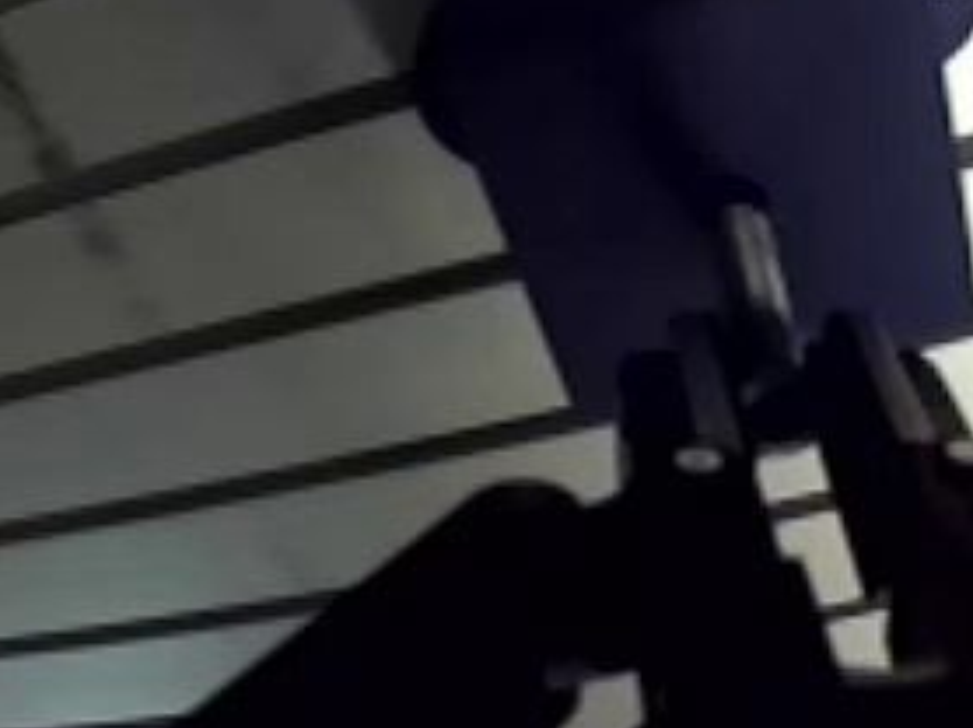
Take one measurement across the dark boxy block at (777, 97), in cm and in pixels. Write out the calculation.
Real size ~ 7.6 cm
Edge pixels: (476, 173), (955, 53)
Apparent size = sqrt((955 - 476)**2 + (173 - 53)**2) = 494 px
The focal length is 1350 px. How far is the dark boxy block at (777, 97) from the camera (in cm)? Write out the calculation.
Depth = focal length * real size / apparent size = 1350 * 7.6 / 494 = 20.8 cm
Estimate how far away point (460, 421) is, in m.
0.335
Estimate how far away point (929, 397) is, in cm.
15.6
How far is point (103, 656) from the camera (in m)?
0.401
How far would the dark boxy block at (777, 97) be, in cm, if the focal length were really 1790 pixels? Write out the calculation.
Depth = focal length * real size / apparent size = 1790 * 7.6 / 494 = 27.5 cm
